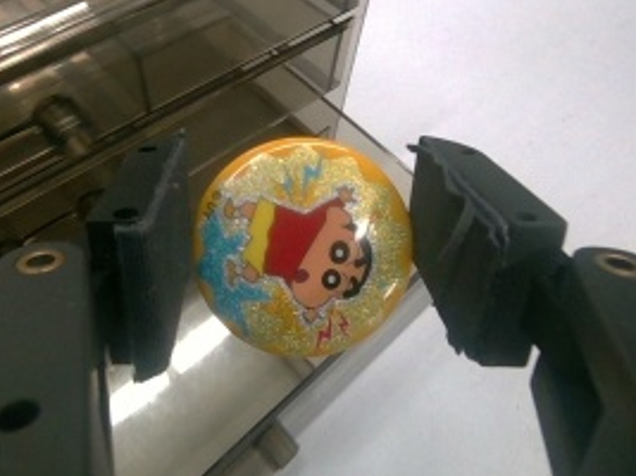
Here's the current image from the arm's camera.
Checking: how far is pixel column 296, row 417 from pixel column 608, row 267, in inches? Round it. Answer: about 4 inches
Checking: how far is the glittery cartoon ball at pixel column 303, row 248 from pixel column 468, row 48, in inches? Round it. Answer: about 8 inches
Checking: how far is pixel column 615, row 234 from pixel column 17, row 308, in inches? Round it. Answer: about 9 inches
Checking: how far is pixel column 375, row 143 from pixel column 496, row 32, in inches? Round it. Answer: about 5 inches
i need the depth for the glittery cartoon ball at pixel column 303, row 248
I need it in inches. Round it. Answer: about 4 inches
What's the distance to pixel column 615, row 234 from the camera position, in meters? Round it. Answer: about 0.22 meters
